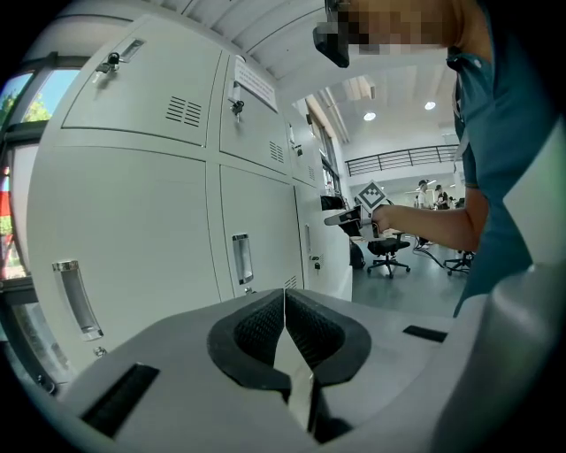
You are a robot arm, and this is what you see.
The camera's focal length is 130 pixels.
Input: Depth estimate for pixel x=171, y=305, please. Report lengths in millimetres. Digits only.
Output: 148
Input: Estimate how far from the lens pixel x=338, y=147 is. Report lengths in millimetres. Digits only.
Output: 5506
Input: What's the camera depth reading for pixel x=364, y=259 (millimetres)? Digits only.
Output: 2447
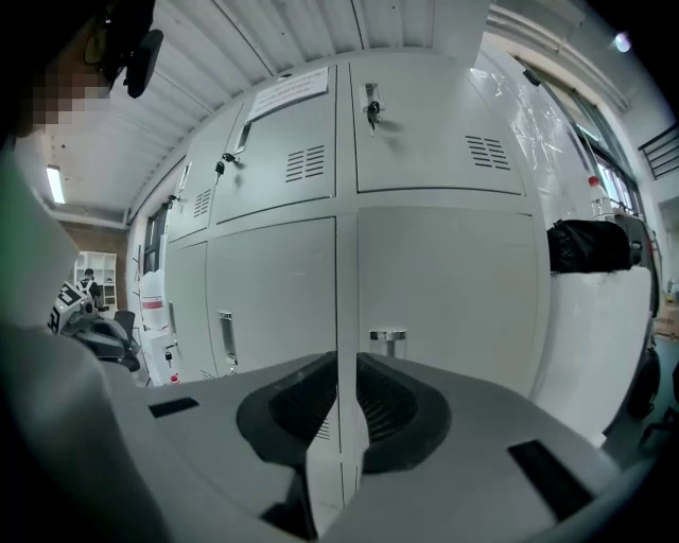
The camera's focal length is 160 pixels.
Input: Depth estimate for pixel x=297, y=217, please. Report lengths in millimetres. Digits only.
Output: 235
Input: Estimate how far from the lens pixel x=332, y=365 is. Report lengths in millimetres. Digits only.
Output: 89
Input: What's the camera depth reading for pixel x=313, y=267 (millimetres)? Digits only.
Output: 226
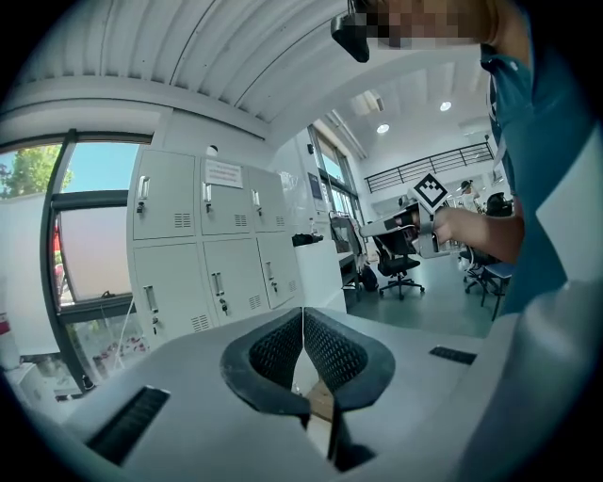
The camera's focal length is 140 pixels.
Input: Depth estimate for pixel x=314, y=236, please. Report lengths in millimetres. Digits only.
Output: 1158
Input: Estimate how far from the lens pixel x=203, y=227 is. Report lengths in millimetres. Digits only.
Output: 593
Input: What's the camera depth reading for pixel x=262, y=184 (millimetres)? Digits only.
Output: 924
